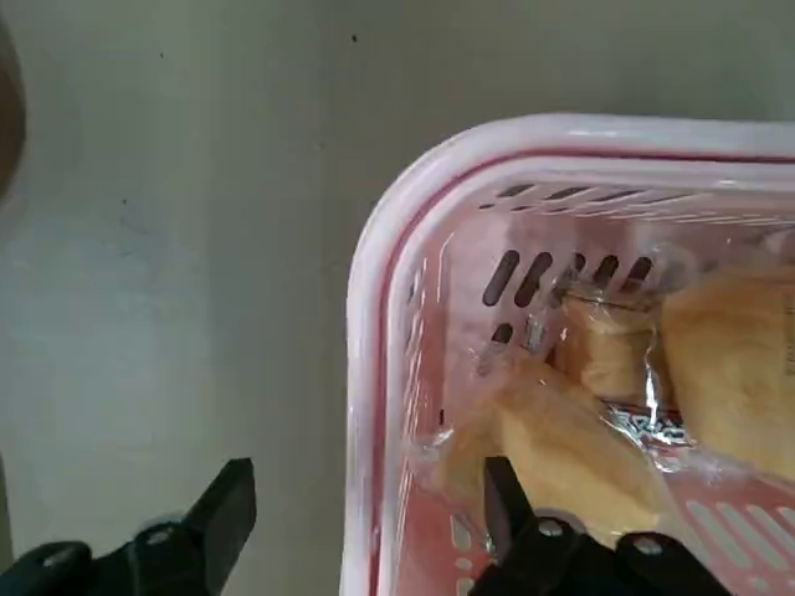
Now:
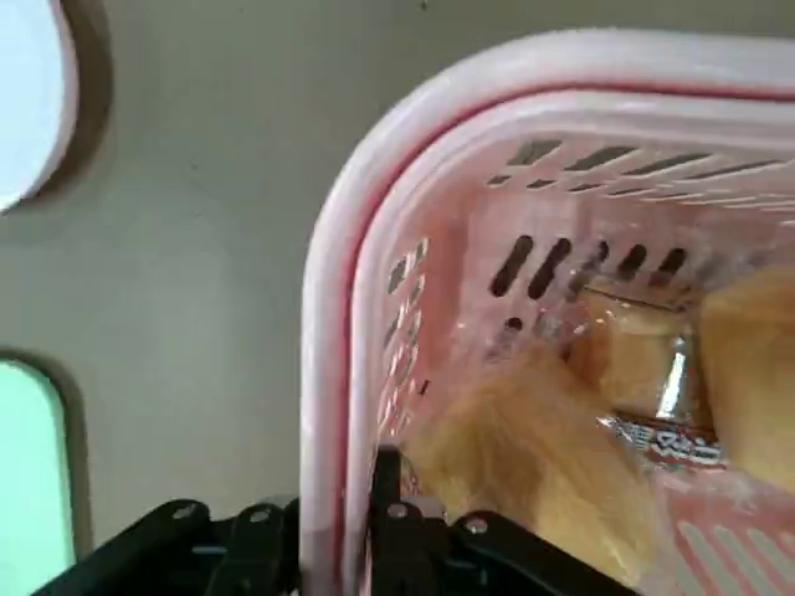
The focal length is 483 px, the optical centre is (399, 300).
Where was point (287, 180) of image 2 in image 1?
[229, 213]
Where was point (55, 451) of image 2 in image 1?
out of view
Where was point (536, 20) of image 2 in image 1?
[464, 53]
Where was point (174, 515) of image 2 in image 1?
on the gripper
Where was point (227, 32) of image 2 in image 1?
[156, 65]
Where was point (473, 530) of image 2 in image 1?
on the gripper
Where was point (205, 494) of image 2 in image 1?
hidden
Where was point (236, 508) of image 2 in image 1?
hidden
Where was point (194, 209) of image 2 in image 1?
[128, 247]
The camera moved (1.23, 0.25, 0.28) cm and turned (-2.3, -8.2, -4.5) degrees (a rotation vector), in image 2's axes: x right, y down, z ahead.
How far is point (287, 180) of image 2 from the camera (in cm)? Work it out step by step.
In image 1: (229, 213)
Lens distortion: small
With the camera's turn undone = (229, 213) rotated by (2.3, 8.2, 4.5) degrees = (310, 186)
Disparity in x = 310 − 287 = 23 px
Pixels from centre = 310 − 399 = -89 px
Depth = (focal length × move right − pixels from centre × move ahead) / disparity = (483 × 1.23 − (-89) × 0.28) / 23 = (594.09 − (-24.92)) / 23 = 619.01 / 23 = 26.9 cm
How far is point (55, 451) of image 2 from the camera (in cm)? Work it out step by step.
In image 1: out of view, so can't triangulate
Depth by eye ≈ 34.0 cm
